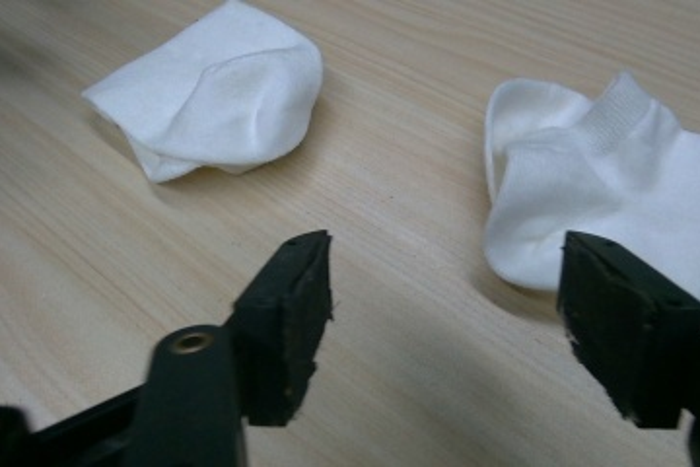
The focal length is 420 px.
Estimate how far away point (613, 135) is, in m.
0.151
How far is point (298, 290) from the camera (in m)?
0.072
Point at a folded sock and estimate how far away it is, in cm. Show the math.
Pixel: (214, 92)
Opposite edges: (134, 153), (311, 43)
Size in the image = sqrt((311 - 134)^2 + (153 - 43)^2) = 208 px
True size ≈ 8.4 cm
Distance from the camera = focal length * true size / size in the image = 420 * 8.4 / 208 = 17.0 cm
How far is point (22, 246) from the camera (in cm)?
15.1
